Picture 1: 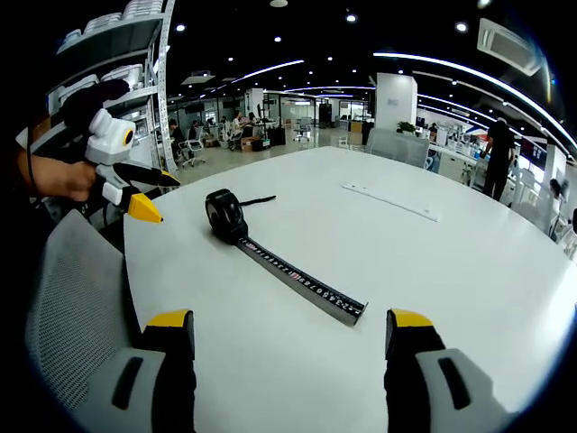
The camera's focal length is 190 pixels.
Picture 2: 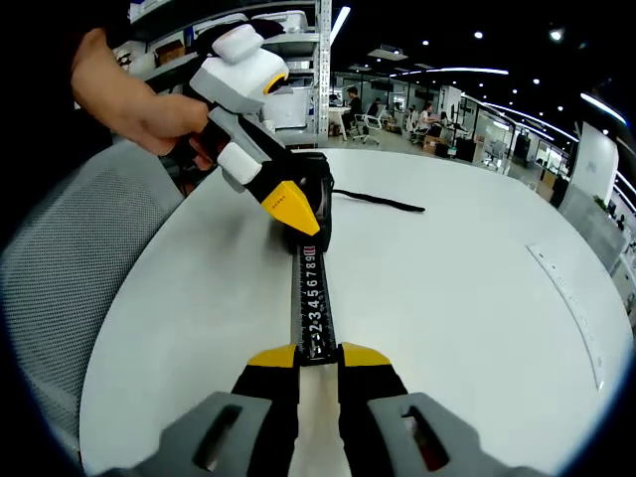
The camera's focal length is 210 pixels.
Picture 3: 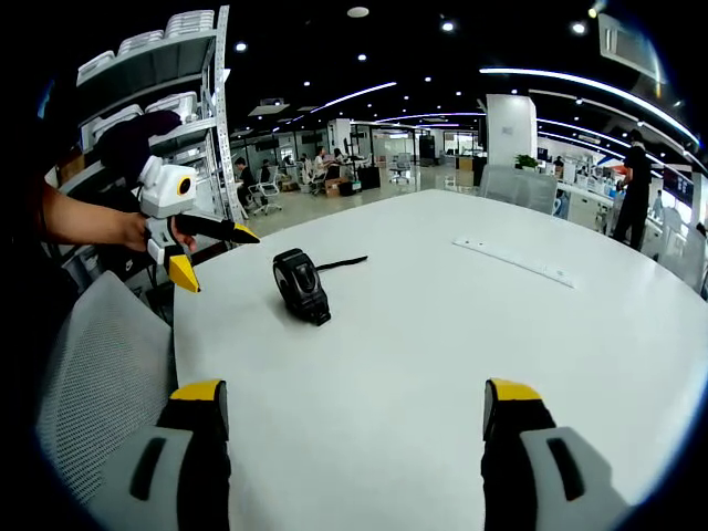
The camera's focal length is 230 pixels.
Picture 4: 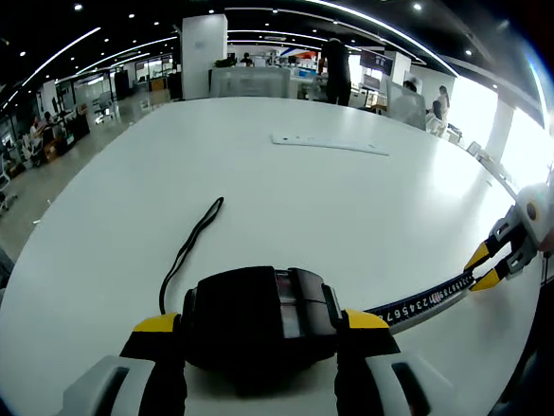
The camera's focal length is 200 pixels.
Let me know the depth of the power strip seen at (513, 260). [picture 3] 1.3 ft.
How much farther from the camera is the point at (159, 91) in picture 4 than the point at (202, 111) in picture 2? 13.0 ft.
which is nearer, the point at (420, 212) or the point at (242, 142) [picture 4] The point at (420, 212).
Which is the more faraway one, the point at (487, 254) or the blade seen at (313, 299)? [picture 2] The point at (487, 254).
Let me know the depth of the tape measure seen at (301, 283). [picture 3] 1.0 ft.
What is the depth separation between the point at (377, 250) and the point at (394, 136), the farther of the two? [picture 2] 14.7 ft.
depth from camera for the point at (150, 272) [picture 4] 0.5 ft.
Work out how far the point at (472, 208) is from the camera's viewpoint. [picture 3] 2.5 ft.
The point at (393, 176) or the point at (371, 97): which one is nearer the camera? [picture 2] The point at (393, 176).
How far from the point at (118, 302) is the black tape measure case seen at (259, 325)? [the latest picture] 0.5 ft.
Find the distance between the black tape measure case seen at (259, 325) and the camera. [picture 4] 0.2 ft.
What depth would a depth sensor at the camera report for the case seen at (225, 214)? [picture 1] 1.0 ft.
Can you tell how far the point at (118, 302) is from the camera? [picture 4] 0.4 ft.
